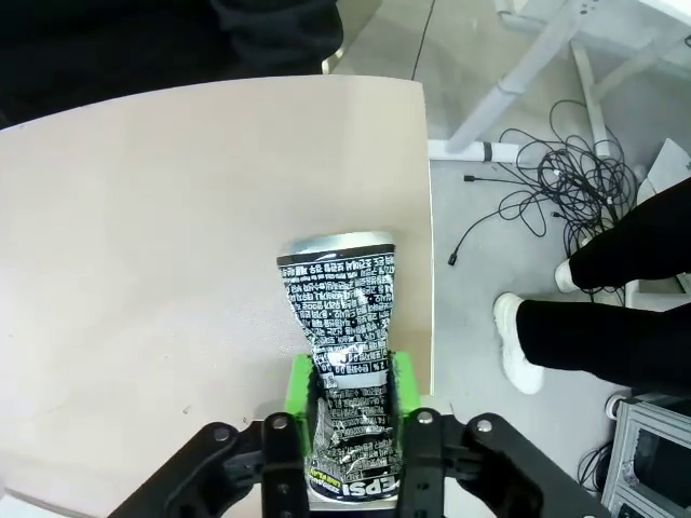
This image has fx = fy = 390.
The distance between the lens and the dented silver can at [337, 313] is 13.4 cm.
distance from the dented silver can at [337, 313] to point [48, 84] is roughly 27.0 cm
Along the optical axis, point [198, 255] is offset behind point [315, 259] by 5.5 cm.
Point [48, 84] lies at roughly 20.0 cm from the camera.
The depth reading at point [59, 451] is 18.3 cm.
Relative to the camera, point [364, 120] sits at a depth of 19.4 cm.
